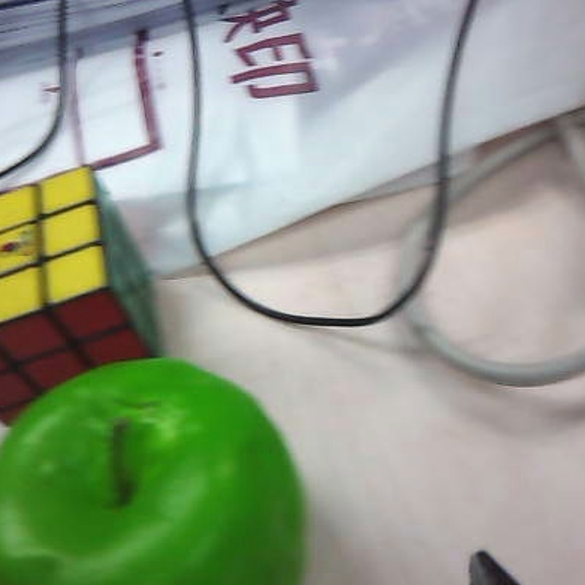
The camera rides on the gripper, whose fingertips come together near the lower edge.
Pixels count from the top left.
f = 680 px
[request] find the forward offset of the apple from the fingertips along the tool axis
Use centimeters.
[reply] 3.2 cm
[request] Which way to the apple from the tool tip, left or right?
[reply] left
